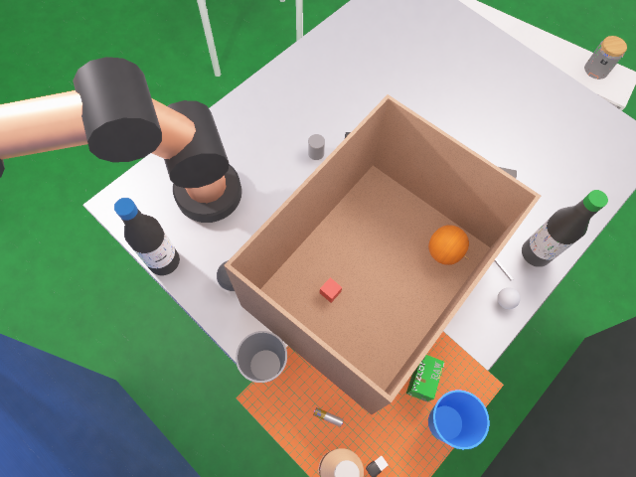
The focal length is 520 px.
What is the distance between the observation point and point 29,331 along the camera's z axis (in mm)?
1868

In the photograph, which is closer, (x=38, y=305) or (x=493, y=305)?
(x=493, y=305)

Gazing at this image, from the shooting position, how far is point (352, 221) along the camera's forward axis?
1.018 metres

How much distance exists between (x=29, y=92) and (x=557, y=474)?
242.6cm

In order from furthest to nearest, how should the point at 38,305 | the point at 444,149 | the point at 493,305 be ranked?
the point at 38,305 → the point at 493,305 → the point at 444,149

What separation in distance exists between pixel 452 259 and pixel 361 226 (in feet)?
0.619

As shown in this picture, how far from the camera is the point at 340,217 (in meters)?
1.020

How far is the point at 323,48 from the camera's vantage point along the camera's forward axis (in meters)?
1.191

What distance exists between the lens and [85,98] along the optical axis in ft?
2.306

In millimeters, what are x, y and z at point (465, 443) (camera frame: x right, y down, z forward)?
(231, 320, 802)

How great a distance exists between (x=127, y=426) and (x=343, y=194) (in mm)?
913

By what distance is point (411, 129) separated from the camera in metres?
0.889

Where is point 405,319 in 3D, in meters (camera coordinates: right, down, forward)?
(0.162, 0.148, 0.943)

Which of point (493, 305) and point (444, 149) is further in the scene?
point (493, 305)

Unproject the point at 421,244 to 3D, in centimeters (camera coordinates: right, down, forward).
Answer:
(20.3, 1.3, 100.1)

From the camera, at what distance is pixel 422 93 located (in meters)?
1.146

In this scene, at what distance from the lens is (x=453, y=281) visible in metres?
0.973

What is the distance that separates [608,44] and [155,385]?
184.7cm

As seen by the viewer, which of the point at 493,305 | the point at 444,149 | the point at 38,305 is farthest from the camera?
the point at 38,305

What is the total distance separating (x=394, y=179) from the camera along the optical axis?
3.455 ft

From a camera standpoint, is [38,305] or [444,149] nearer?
[444,149]

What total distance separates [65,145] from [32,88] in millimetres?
1842

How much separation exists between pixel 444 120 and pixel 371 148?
0.242 m
